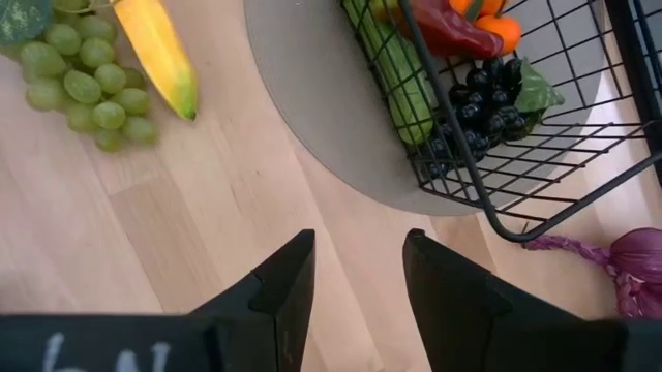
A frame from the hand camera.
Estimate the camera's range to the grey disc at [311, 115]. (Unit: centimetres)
Roughly 28.0 centimetres.

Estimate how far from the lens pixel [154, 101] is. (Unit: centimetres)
Roughly 25.0 centimetres.

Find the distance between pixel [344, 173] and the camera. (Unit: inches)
Roughly 11.3 inches.

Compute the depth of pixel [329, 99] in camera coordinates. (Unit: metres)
Roughly 0.283 metres.

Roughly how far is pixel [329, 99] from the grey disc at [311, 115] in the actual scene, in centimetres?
Roughly 2.1 centimetres.

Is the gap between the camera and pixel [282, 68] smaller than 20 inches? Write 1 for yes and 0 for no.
1

